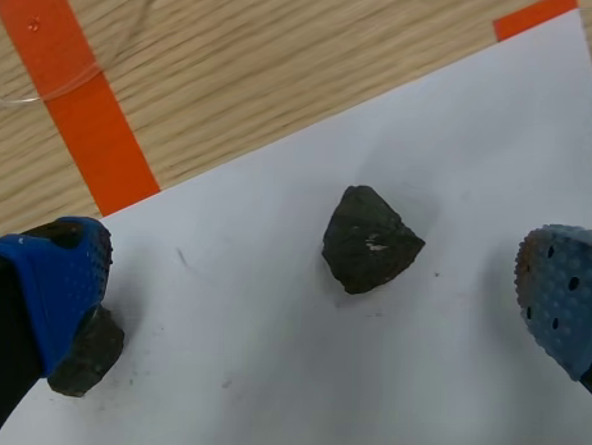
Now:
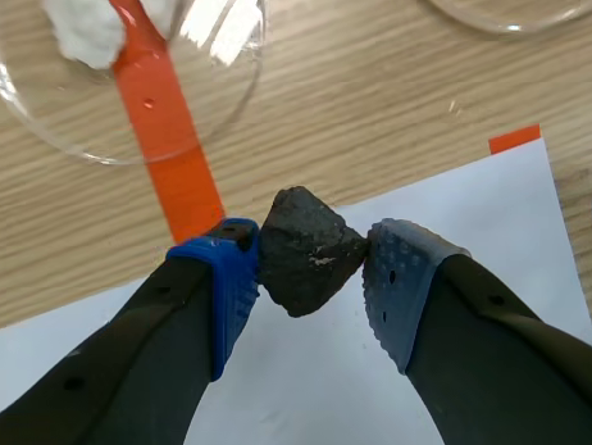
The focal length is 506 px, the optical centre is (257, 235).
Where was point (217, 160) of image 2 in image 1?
[124, 89]
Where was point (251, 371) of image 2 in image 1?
[197, 335]
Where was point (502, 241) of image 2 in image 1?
[515, 166]
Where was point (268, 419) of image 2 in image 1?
[223, 387]
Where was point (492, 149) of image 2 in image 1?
[499, 34]
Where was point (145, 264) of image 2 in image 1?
hidden
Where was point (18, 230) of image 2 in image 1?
out of view
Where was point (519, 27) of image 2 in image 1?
out of view
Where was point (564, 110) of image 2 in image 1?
out of view
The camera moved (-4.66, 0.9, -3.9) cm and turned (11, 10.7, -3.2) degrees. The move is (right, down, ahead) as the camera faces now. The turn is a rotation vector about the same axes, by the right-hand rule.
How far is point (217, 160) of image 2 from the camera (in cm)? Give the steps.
Match in image 1: (124, 89)
Lens distortion: small
With the camera's turn undone = (124, 89) rotated by (-11, -10.7, 3.2) degrees = (30, 174)
Parallax in x = 30 - 217 = -187 px
Pixels from centre = 30 - 257 = -227 px
Depth = (focal length * move right - pixels from centre * move ahead) / parallax = (506 * (-4.66) - (-227) * (-3.9)) / (-187) = (-2357.96 - 885.3) / (-187) = -3243.26 / (-187) = 17.3 cm
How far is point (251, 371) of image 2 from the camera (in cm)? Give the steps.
Match in image 1: (197, 335)
Lens distortion: small
With the camera's turn undone = (197, 335) rotated by (-11, -10.7, 3.2) degrees = (82, 442)
Parallax in x = 82 - 251 = -169 px
Pixels from centre = 82 - 257 = -175 px
Depth = (focal length * move right - pixels from centre * move ahead) / parallax = (506 * (-4.66) - (-175) * (-3.9)) / (-169) = (-2357.96 - 682.5) / (-169) = -3040.46 / (-169) = 18.0 cm
